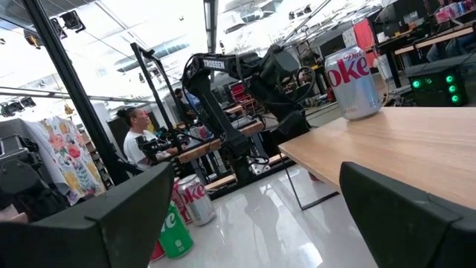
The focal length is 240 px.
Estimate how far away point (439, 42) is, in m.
3.072
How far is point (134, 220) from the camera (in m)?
0.073
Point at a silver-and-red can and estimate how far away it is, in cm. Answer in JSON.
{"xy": [347, 70], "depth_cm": 39.4}
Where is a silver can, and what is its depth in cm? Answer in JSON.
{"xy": [192, 190], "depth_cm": 62.0}
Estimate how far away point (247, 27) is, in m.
5.056
